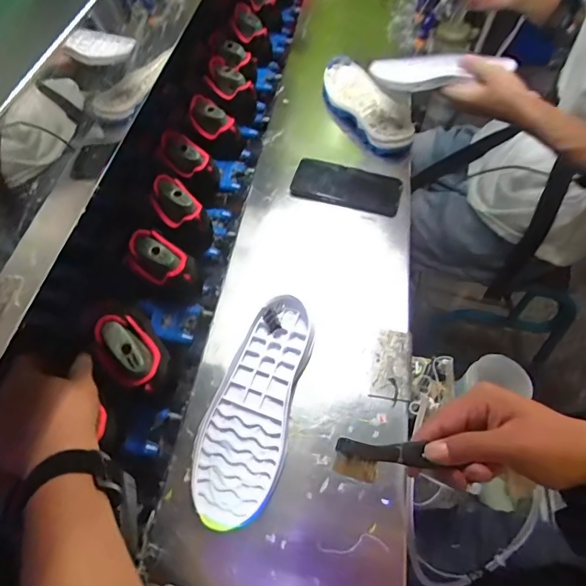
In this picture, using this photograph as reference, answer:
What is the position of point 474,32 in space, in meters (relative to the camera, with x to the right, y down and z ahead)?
(0.385, -0.553, 0.908)

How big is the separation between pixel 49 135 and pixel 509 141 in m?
0.842

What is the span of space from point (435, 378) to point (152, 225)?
466 mm

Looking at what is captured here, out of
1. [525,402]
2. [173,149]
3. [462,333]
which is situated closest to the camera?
[525,402]

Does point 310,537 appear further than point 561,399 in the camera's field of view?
No

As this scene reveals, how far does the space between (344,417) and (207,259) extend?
0.311 meters

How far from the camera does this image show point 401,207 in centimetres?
61.4

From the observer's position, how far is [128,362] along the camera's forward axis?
0.450 meters

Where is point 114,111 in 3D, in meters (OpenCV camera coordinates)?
(-0.315, -0.320, 0.755)

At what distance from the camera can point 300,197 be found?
634 mm

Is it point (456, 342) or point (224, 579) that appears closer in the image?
point (224, 579)

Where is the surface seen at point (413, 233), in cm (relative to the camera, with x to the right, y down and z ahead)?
(22.7, -11.2, 80.8)

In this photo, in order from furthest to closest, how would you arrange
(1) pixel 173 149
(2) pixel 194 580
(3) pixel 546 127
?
(1) pixel 173 149 > (3) pixel 546 127 > (2) pixel 194 580

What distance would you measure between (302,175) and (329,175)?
42mm

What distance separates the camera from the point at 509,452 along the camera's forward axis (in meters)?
0.307

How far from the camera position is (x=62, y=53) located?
2.185ft

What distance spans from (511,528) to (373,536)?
20.9 centimetres

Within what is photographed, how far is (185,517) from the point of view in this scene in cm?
41.4

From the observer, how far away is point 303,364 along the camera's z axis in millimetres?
483

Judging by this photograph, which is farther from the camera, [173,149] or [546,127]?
[173,149]

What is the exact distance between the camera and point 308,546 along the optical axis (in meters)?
0.398

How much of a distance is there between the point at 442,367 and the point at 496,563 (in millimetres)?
212

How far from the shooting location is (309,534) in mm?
403
